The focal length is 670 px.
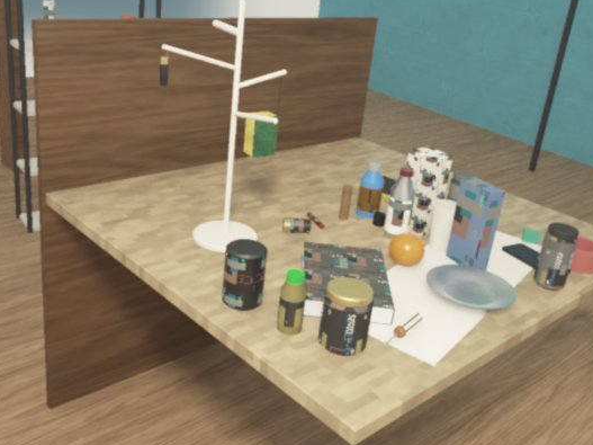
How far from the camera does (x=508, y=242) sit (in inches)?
63.04

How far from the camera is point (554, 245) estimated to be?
1362 mm

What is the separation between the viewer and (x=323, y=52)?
203.9 cm

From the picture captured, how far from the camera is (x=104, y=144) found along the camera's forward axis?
1.635 meters

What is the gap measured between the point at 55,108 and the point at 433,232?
0.898 m

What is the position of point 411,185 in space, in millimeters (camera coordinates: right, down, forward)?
(256, -83, 1505)

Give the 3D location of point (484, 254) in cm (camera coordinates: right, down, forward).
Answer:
(39.4, 6.6, 142.0)

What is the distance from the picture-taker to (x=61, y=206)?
1526 mm

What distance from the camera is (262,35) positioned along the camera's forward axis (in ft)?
6.075

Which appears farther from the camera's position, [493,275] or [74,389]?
[74,389]

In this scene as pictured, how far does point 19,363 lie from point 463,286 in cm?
134.1

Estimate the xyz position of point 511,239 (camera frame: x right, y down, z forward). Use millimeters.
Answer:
(514, 40, 1622)

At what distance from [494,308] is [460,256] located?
0.209 m

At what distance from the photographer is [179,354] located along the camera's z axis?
2.087 metres

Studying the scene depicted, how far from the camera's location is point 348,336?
1081 mm

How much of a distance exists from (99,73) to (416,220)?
81.6 centimetres

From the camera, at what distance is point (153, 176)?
175.4 cm

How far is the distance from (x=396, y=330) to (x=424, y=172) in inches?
19.10

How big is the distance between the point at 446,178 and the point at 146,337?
98.5 centimetres
